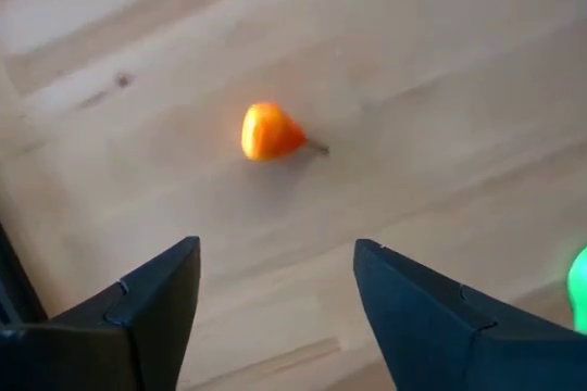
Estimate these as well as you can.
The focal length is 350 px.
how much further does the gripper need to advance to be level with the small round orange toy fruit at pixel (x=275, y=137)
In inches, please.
3.3 in
